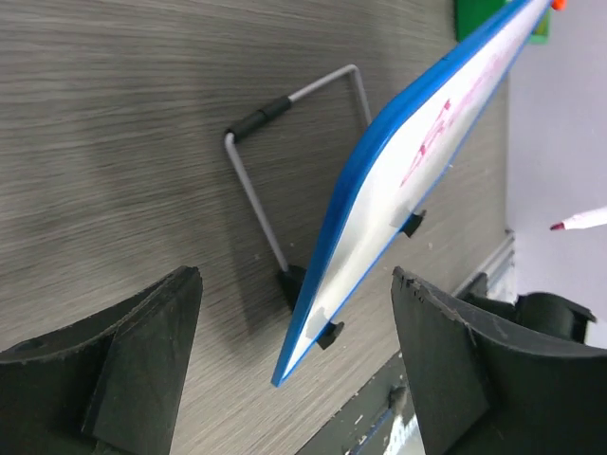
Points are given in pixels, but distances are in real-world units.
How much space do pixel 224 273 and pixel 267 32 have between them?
0.158 meters

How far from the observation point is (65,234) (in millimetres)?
165

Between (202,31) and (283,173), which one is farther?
(283,173)

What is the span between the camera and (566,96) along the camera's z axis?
64.4 centimetres

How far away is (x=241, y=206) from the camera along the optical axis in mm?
238

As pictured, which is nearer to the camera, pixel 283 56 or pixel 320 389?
pixel 283 56

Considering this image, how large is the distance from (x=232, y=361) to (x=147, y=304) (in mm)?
158

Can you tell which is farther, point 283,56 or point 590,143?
point 590,143

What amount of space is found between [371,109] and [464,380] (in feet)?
0.966

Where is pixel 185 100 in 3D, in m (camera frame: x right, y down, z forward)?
(-0.065, -0.070, 0.203)

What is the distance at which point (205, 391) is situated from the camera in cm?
22.9

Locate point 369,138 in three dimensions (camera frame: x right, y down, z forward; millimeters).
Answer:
(17, -23, 95)

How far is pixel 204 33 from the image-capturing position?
0.680 ft

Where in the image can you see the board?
(408, 180)

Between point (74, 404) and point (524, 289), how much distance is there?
0.876m

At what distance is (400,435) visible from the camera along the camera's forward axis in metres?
0.449

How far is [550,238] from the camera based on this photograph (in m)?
0.715

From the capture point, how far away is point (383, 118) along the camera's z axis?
9.7 cm
